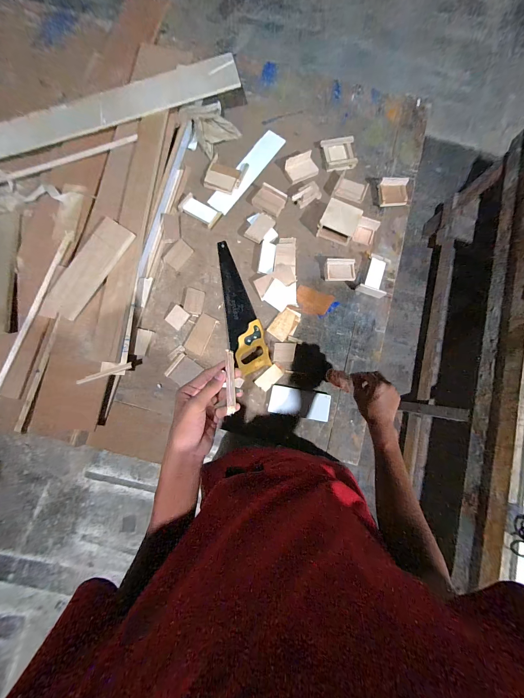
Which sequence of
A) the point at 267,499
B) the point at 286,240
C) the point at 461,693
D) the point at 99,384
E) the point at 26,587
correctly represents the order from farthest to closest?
the point at 26,587 > the point at 286,240 > the point at 99,384 > the point at 267,499 > the point at 461,693

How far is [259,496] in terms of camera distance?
41.8cm

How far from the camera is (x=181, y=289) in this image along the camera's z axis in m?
0.791

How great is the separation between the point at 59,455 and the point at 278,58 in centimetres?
291.2

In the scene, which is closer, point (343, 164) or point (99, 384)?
point (99, 384)

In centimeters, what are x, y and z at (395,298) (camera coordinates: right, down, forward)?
(86.3, -32.8, 171.1)

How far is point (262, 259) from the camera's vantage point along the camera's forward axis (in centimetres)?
78.9

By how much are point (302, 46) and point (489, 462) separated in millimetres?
2779

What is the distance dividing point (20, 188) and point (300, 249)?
33.90 inches

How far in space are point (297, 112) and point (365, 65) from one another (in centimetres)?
171.8

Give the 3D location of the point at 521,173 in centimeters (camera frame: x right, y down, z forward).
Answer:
(102.3, -69.4, 104.1)

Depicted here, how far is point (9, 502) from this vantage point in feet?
4.489

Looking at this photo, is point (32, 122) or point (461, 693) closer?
point (461, 693)

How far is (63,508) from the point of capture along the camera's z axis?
4.558 feet

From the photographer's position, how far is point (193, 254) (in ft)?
2.648

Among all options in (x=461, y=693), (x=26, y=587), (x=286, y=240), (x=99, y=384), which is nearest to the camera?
(x=461, y=693)

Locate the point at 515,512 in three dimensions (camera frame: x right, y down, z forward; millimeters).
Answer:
(728, 469, 758)

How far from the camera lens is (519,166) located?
1.064m

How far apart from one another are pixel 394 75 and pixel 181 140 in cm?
211.0

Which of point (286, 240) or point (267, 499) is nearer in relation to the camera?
point (267, 499)

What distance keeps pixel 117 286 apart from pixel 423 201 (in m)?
2.037

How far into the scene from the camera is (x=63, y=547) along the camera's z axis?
4.485 ft

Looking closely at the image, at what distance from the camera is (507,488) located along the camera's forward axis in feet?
2.545
